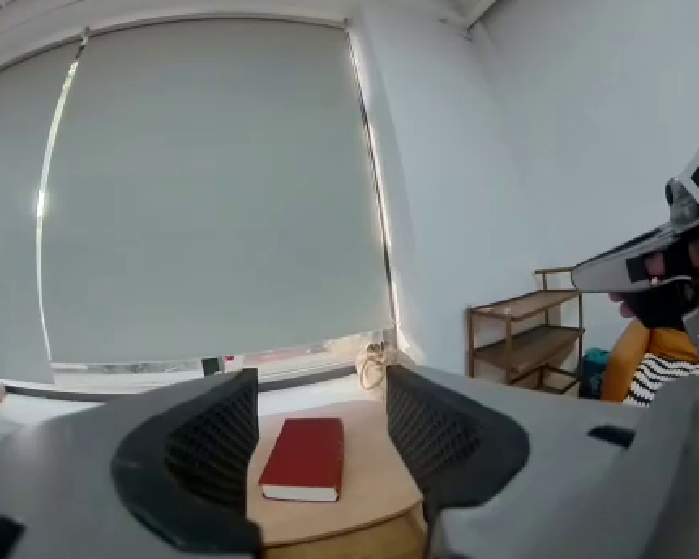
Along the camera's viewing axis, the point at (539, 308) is 0.964 m out.
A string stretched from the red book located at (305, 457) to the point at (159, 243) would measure 0.982 m.
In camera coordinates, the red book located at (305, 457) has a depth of 0.542 m.
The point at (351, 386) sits 1.124 m from the camera.
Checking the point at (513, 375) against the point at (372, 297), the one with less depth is the point at (513, 375).
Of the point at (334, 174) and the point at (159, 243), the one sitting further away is the point at (334, 174).
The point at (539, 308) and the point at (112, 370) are 2.057 m apart.
